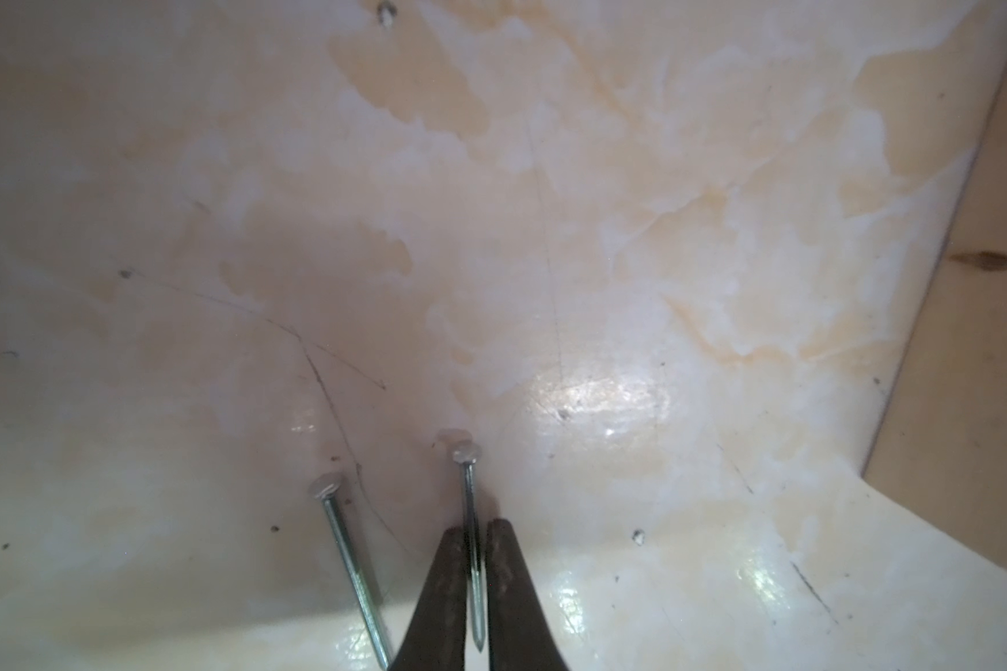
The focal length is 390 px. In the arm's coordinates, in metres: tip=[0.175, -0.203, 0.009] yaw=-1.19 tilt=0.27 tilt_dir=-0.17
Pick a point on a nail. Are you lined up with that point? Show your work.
Nail: at (469, 497)
Spot straight below the gripper: (471, 545)
Gap right in the image ≈ 0.000 m
Gap up in the image ≈ 0.014 m
Image right, in the arm's axes = (cos(yaw), sin(yaw)) = (cos(-1.19), sin(-1.19)) = (0.372, -0.928)
Image up, in the arm's axes = (-sin(yaw), cos(yaw)) = (0.928, 0.372)
Move = gap right × image right + gap up × image up = 0.000 × (0.372, -0.928) + 0.014 × (0.928, 0.372) = (0.013, 0.005) m
Goal = tip + move = (0.175, -0.203) + (0.013, 0.005) = (0.188, -0.198) m
Distance to move = √(0.013² + 0.005²) = 0.014 m
Lined up (within 0.02 m)? 0.014 < 0.02, so yes
